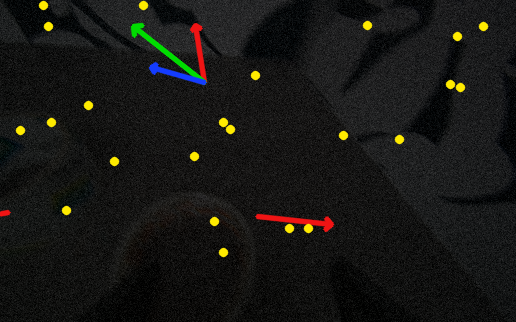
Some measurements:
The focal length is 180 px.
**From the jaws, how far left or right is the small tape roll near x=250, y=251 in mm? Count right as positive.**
4

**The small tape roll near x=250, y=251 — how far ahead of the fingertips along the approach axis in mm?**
27

